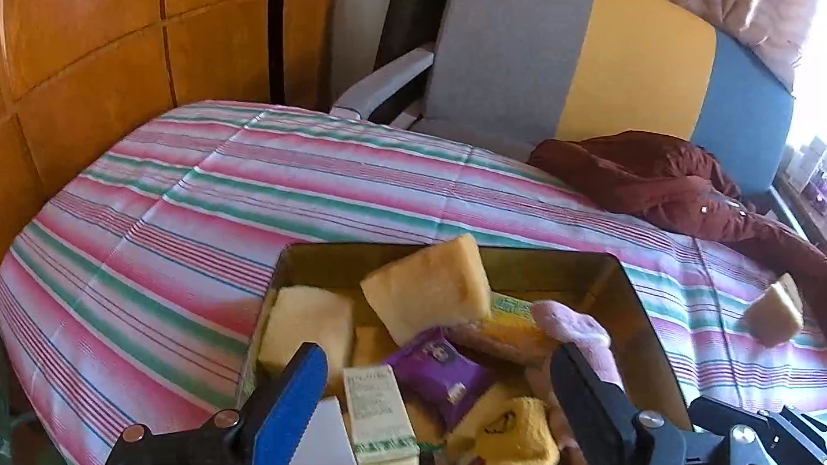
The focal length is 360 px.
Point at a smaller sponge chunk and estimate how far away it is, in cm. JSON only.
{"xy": [435, 287], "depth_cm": 21.9}
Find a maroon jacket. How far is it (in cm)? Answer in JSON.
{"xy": [653, 177], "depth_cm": 36.1}
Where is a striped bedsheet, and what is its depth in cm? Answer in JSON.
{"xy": [214, 188], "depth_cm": 34.7}
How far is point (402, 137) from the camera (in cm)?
46.3
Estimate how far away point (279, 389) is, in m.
0.09
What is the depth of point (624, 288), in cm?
26.0
